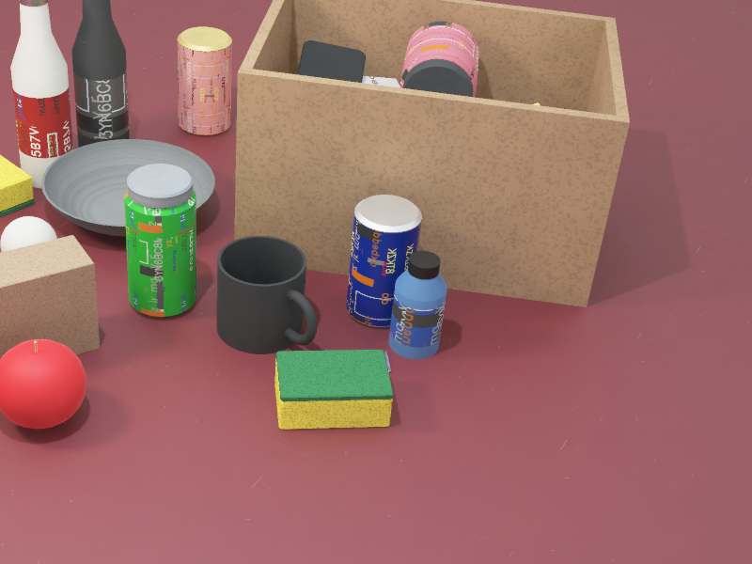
- Give the depth of the jar near (x=161, y=240) relative to the camera. Reply in plain English.
- It's about 1119 mm away.
- Determine the distance from the jar near (x=161, y=240) to the bowl near (x=103, y=180). Reply in plain English.
- I'd say 279 mm.
- Estimate the depth separation of the surface at (x=206, y=296) relative to the surface at (x=730, y=483). Reply in plain English.
- Looks like 160 mm.
- Could you estimate how far the bowl near (x=103, y=180) is from the camera? Reply in plain English.
- Close to 1362 mm.
- Which lies at a shorter distance from the camera: the surface at (x=54, y=90) or the mug near (x=262, y=305)? Reply in plain English.
- the mug near (x=262, y=305)
- Estimate the distance from the camera to the surface at (x=597, y=509). Reply in plain English.
- 1014 mm, roughly.
